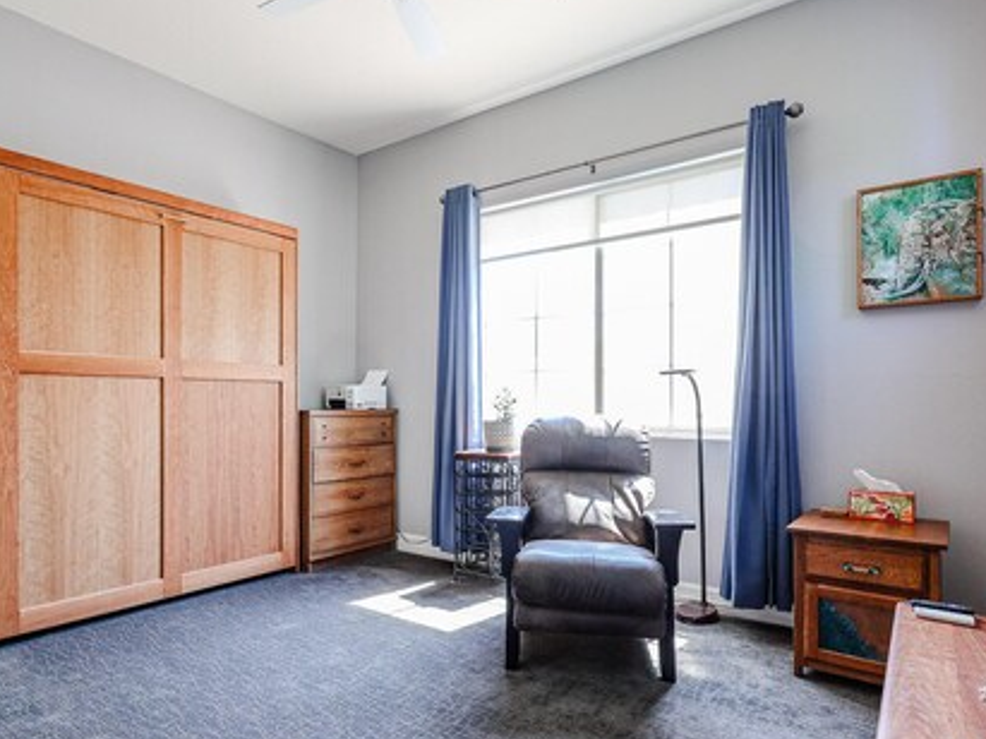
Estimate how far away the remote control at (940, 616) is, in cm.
171.6
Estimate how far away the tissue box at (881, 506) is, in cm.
257.2
